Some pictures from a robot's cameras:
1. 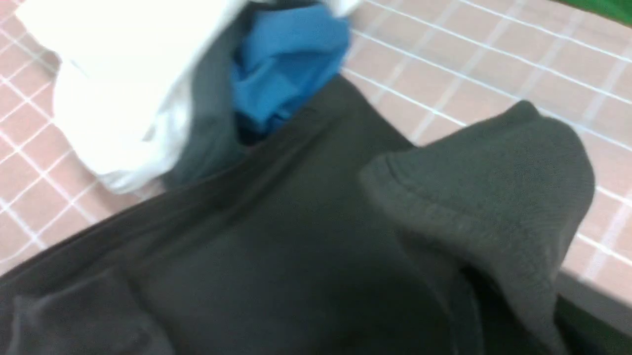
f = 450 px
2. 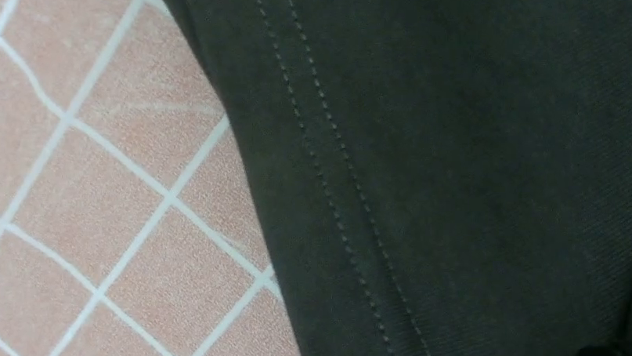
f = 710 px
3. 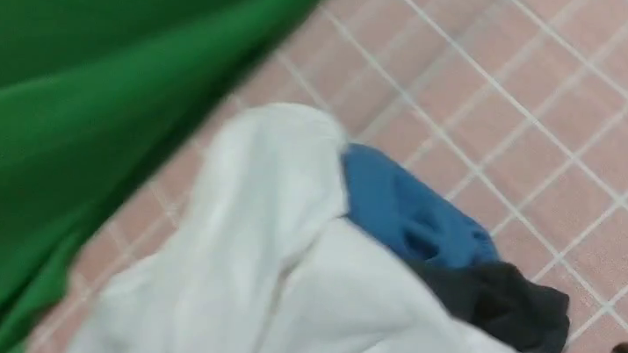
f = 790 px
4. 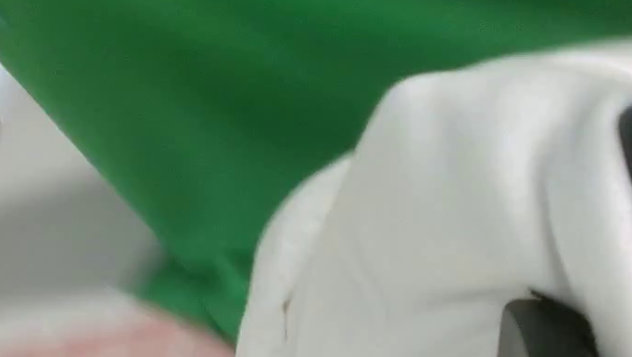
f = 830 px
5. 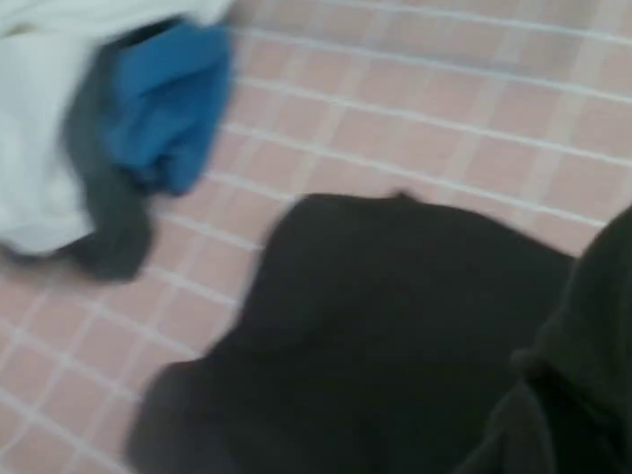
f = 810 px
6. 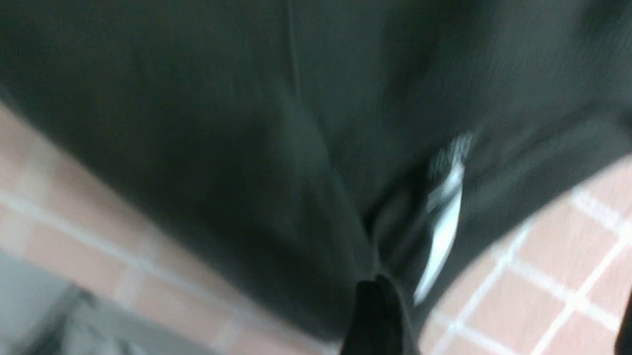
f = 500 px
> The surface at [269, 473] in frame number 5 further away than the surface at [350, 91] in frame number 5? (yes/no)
No
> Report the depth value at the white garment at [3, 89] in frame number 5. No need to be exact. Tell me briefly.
0.50 m from the camera.
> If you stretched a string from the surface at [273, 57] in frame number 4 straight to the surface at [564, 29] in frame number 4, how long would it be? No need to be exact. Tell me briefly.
0.13 m
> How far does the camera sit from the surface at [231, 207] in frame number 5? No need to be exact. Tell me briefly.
The surface at [231, 207] in frame number 5 sits about 0.53 m away.
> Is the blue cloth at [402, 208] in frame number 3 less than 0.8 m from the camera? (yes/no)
Yes
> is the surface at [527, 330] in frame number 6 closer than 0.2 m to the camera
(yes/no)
No
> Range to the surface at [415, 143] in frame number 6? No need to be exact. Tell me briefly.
The depth is 0.19 m.
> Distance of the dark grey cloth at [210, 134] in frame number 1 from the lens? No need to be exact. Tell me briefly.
Close to 0.32 m.
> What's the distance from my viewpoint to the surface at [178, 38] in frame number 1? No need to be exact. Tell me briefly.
0.30 m from the camera.
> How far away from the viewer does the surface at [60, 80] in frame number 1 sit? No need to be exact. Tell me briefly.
Its depth is about 0.34 m.
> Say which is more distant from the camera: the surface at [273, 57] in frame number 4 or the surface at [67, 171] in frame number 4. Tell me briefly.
The surface at [67, 171] in frame number 4 is the more distant one.
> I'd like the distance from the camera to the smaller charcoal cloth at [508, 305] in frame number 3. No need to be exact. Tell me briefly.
It's 0.40 m away.
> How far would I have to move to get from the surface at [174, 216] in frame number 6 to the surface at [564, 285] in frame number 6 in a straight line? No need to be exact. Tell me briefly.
It comes to 0.19 m.
